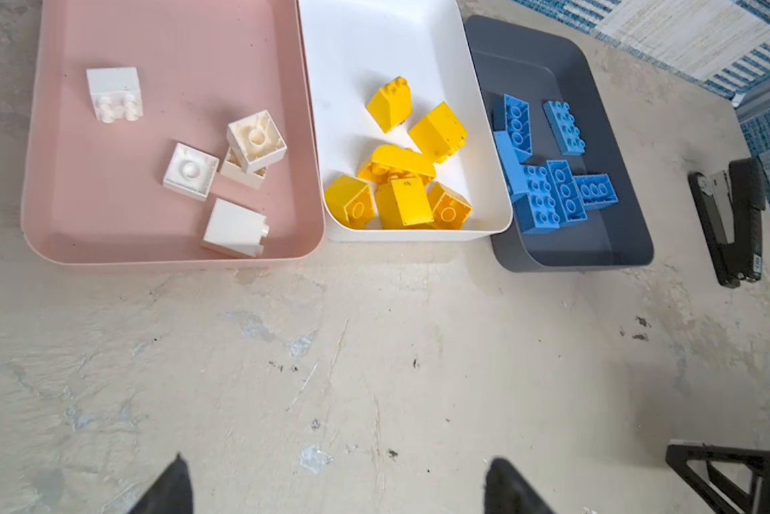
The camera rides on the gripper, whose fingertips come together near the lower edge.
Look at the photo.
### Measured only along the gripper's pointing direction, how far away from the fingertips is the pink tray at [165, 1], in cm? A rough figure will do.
Approximately 37 centimeters.

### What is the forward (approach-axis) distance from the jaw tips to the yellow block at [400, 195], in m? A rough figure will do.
Approximately 0.28 meters.

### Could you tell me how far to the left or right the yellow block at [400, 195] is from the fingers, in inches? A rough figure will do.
2 inches to the right.

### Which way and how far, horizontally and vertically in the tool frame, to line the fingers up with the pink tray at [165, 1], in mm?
143 millimeters to the left; 74 millimeters up.

